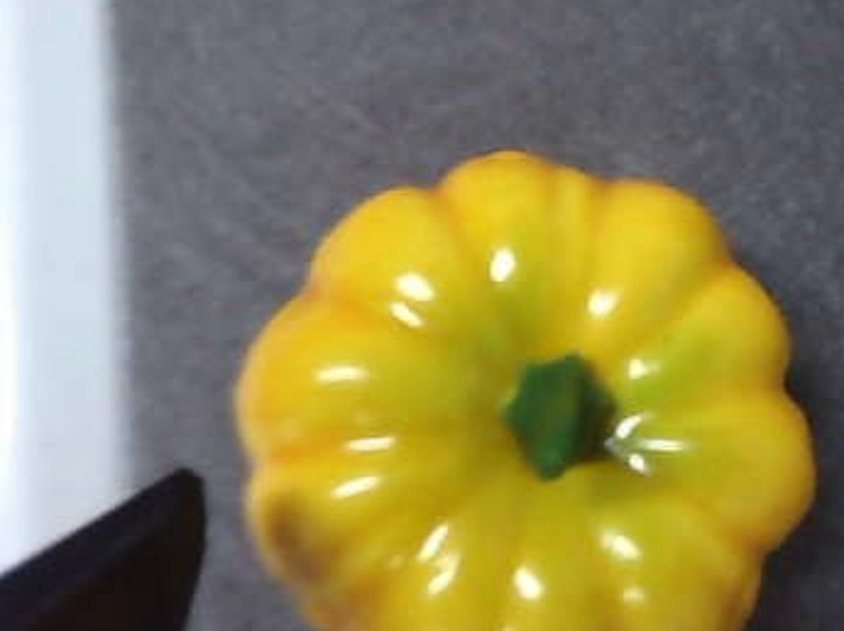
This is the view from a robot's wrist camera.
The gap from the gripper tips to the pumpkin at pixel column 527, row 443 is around 1.6 cm.
